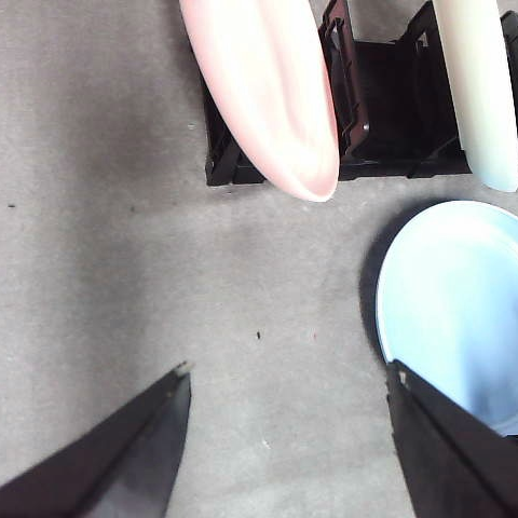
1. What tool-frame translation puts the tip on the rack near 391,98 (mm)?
right: 84, up: 53, forward: 332
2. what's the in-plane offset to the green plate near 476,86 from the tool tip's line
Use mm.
right: 108, up: 65
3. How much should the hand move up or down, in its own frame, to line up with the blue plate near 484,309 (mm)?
down: 115
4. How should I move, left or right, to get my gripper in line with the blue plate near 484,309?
right
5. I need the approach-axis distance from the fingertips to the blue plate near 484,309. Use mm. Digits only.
271
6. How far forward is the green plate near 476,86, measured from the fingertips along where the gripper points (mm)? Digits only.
203
